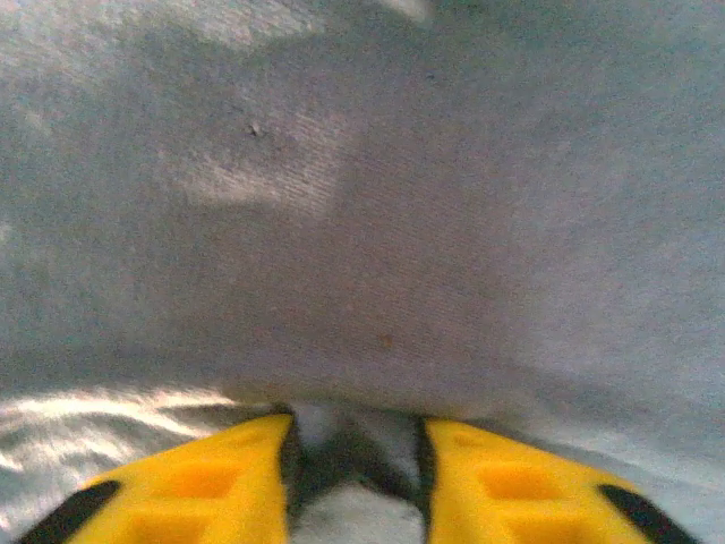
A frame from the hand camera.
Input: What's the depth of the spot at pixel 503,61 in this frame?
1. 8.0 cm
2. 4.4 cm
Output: 1. 8.0 cm
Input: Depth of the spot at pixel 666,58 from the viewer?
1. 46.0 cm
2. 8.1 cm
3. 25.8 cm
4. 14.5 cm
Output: 2. 8.1 cm
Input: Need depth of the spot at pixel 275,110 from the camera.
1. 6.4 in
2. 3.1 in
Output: 2. 3.1 in
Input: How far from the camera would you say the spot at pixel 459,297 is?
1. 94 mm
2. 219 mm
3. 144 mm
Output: 1. 94 mm
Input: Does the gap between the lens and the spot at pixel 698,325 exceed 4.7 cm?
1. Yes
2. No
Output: 1. Yes
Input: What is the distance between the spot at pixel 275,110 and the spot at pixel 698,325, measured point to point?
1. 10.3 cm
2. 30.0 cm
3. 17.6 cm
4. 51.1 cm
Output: 1. 10.3 cm
